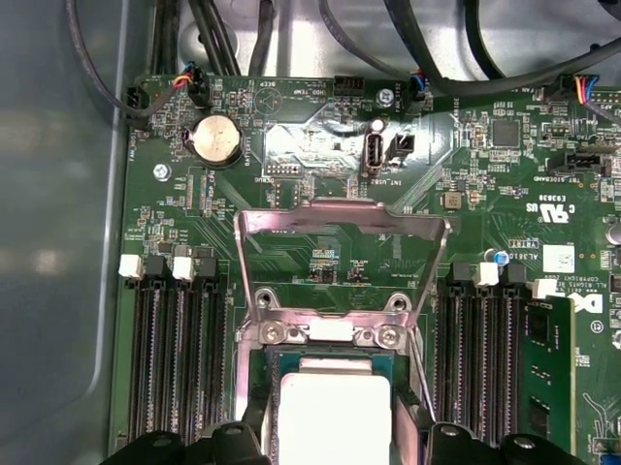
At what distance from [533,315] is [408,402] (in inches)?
2.33

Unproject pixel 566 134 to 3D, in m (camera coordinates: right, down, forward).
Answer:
(0.109, -0.044, 0.163)

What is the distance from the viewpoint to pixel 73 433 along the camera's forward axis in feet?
0.458

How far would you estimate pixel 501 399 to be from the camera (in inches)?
6.00

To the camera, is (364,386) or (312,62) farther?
(312,62)

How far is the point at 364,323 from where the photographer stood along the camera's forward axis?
154 mm

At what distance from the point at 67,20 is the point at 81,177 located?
5.3 centimetres

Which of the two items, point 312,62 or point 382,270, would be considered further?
point 312,62

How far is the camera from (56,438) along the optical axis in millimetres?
131

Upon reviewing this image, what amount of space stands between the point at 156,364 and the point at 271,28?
0.162 metres

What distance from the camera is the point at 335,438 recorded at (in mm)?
138

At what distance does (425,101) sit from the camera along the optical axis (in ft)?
0.527

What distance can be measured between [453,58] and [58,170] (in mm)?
172

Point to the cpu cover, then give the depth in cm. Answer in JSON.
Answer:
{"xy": [340, 218], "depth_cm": 16.0}

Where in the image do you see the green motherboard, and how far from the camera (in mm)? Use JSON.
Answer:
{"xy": [486, 194], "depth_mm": 162}

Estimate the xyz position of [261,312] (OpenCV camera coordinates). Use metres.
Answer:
(-0.020, 0.030, 0.155)

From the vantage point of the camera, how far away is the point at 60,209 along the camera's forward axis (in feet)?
0.420

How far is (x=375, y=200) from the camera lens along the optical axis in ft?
0.537

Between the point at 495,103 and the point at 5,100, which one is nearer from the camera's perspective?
the point at 5,100
